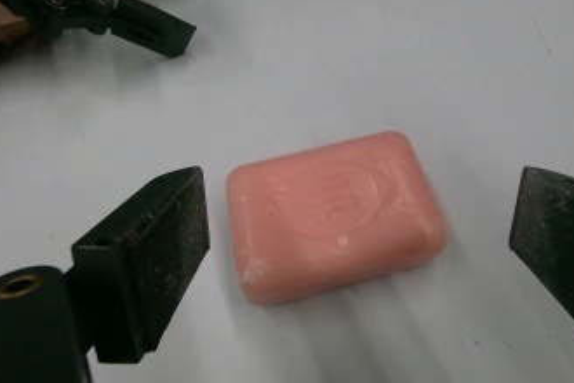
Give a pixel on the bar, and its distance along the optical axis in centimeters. x=334, y=215, 14 centimetres
